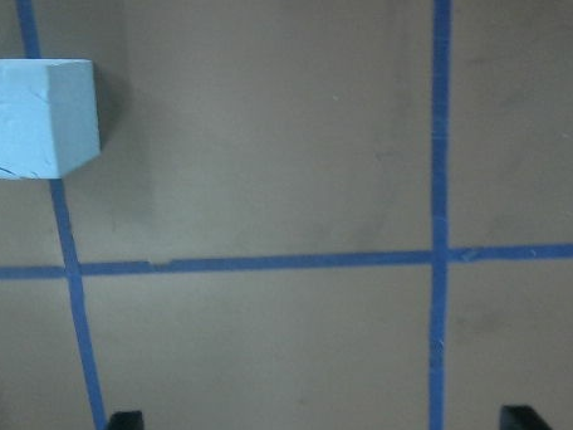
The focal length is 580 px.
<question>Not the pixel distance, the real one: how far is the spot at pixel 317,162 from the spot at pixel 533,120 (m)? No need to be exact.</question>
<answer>Roughly 0.13 m.</answer>
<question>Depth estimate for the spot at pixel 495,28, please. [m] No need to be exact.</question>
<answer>Maybe 0.33 m.</answer>
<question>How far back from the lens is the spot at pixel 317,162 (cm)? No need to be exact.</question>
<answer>Roughly 36 cm.</answer>
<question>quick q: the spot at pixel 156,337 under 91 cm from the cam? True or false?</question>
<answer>true</answer>
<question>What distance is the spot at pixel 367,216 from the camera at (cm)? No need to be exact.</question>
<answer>The camera is 37 cm from the spot at pixel 367,216.</answer>
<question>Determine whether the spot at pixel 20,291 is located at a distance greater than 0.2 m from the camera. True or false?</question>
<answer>true</answer>
